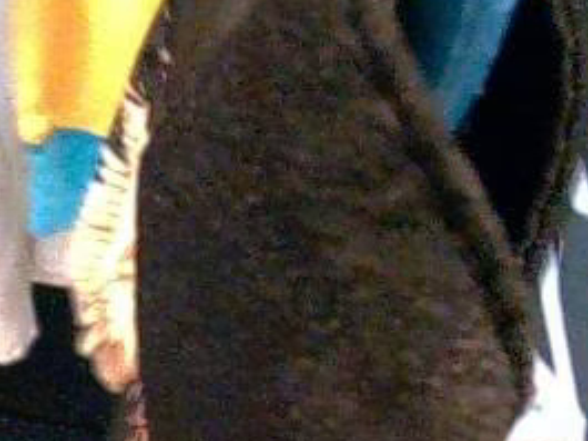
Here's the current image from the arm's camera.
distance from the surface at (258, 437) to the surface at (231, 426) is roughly 0.2 centimetres
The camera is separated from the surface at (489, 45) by 6.0 centimetres.
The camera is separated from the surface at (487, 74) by 6.2 centimetres.
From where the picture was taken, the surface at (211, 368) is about 5.7 centimetres away.
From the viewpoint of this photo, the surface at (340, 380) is 5.4 centimetres away.
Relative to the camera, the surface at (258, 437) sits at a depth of 5.5 centimetres.
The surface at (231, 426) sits 5.6 centimetres from the camera.
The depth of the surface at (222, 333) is 5.6 centimetres.
